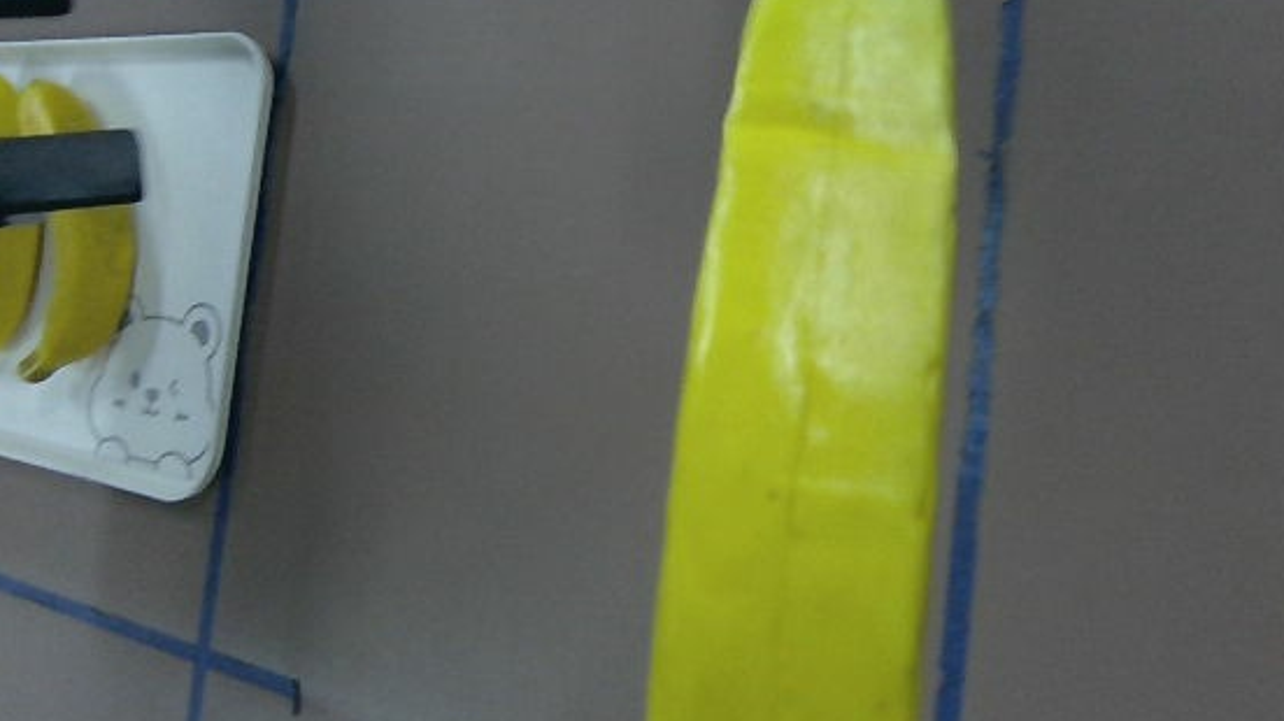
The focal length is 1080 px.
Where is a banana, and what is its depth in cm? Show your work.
Location: (785, 689)
Edges: (690, 342), (945, 362)
Size in the image = sqrt((945 - 690)**2 + (362 - 342)**2) = 256 px
Physical size ~ 3.0 cm
Depth = focal length * physical size / size in the image = 1080 * 3.0 / 256 = 12.7 cm
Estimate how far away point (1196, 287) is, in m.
0.380
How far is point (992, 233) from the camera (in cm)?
41.4
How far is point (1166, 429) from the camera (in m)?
0.379
